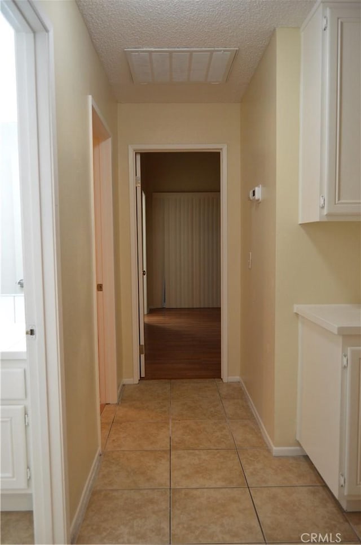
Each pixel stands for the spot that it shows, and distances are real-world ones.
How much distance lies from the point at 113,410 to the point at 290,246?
1878 mm

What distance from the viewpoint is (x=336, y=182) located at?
1.97 metres

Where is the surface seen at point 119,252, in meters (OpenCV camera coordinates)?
(-0.55, -0.18, 3.52)

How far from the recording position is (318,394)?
205cm

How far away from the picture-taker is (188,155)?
7145 mm

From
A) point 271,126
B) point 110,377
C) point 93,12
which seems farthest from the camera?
point 110,377

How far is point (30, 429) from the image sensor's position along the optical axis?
5.14 ft

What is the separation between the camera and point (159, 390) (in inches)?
136

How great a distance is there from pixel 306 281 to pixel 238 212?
1.39 m

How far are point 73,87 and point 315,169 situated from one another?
1.31 m

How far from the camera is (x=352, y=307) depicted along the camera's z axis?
7.45ft

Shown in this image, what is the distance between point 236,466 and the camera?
227 cm

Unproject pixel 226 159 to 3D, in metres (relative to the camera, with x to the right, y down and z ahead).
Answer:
(0.42, -1.03, 3.49)

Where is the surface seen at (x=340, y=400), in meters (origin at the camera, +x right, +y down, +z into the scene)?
(0.74, 0.59, 1.79)

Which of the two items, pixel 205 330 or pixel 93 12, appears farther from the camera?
pixel 205 330

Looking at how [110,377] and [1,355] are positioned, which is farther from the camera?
[110,377]

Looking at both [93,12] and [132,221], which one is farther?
[132,221]

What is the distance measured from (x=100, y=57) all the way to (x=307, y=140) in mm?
1461

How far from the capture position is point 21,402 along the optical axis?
1736mm

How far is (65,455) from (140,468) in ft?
2.57

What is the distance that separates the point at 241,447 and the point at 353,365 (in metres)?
1.08

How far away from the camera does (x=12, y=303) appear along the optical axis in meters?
2.13

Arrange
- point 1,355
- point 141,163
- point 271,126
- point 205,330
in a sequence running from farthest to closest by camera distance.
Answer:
point 141,163 → point 205,330 → point 271,126 → point 1,355
